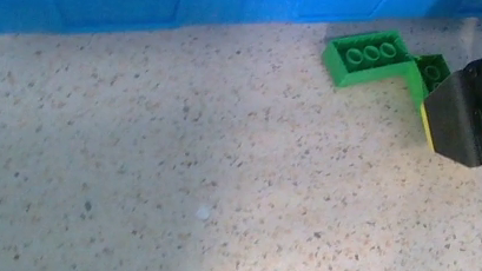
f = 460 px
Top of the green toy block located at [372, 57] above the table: 1 inch.
